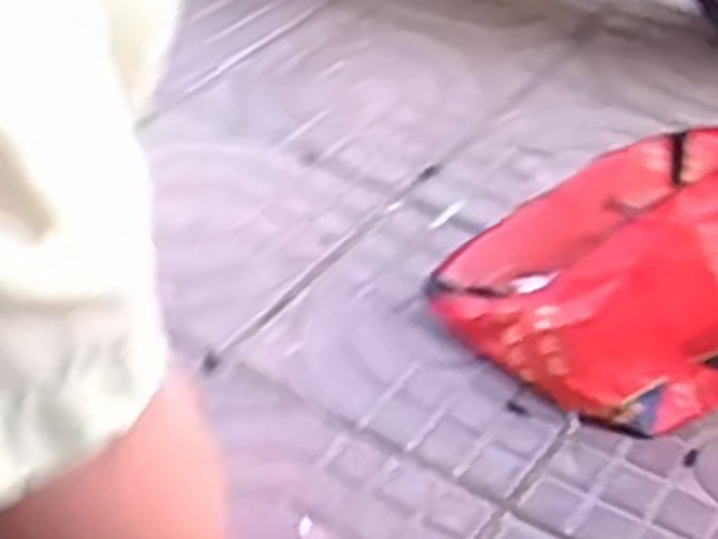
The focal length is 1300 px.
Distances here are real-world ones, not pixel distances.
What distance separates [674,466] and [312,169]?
22.20 inches

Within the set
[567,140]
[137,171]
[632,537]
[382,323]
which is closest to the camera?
[137,171]

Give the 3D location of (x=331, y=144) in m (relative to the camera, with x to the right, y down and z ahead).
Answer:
(-0.031, -0.143, 1.508)

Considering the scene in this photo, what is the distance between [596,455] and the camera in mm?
1136

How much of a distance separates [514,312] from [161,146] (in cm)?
51.5

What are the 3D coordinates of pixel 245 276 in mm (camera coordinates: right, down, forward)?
(-114, 8, 1332)

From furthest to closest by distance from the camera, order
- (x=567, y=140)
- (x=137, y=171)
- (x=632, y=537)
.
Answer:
(x=567, y=140) > (x=632, y=537) > (x=137, y=171)

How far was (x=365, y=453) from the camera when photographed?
114.7cm

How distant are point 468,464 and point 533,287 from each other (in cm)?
19.5

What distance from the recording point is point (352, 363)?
47.81 inches

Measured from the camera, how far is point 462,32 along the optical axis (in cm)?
168.2

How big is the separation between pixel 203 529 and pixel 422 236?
2.612 ft

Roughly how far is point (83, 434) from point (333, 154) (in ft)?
3.259

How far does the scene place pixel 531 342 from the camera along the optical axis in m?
1.178

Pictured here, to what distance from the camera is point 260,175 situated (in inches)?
58.06

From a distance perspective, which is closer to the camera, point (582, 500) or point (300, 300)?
point (582, 500)

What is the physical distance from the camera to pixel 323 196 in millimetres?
1438

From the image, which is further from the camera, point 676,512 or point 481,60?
point 481,60

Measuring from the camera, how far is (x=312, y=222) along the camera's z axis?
139.5 centimetres

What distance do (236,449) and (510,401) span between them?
253mm

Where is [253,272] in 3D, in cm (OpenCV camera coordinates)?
(-10.6, 0.4, 133.5)

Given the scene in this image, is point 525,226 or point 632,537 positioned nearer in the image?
point 632,537

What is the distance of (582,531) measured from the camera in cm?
107.2
